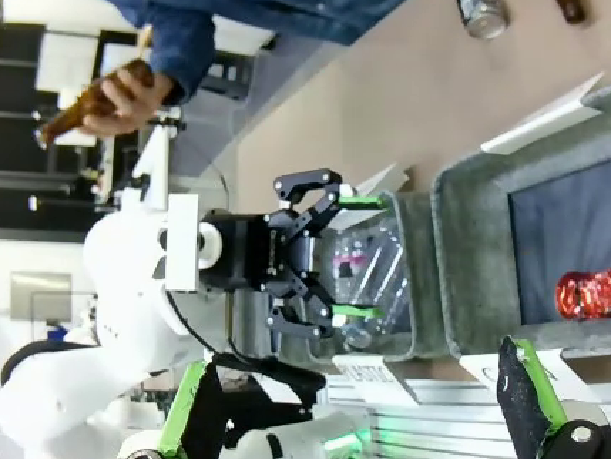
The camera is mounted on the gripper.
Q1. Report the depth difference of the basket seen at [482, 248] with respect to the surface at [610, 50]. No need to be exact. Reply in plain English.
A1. How much farther the basket seen at [482, 248] is than the surface at [610, 50] from the camera: 5 inches.

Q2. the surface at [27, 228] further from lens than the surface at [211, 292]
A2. Yep

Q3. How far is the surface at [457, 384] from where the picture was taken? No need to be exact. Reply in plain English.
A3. The range from the camera to the surface at [457, 384] is 33 inches.

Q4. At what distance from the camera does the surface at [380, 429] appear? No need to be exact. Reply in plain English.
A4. The camera is separated from the surface at [380, 429] by 40 inches.

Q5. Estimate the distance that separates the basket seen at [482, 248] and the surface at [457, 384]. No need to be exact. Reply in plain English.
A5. The distance of the basket seen at [482, 248] from the surface at [457, 384] is about 13 inches.

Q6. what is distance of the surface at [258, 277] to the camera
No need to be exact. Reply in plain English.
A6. Looking through the camera, the surface at [258, 277] is about 18 inches away.

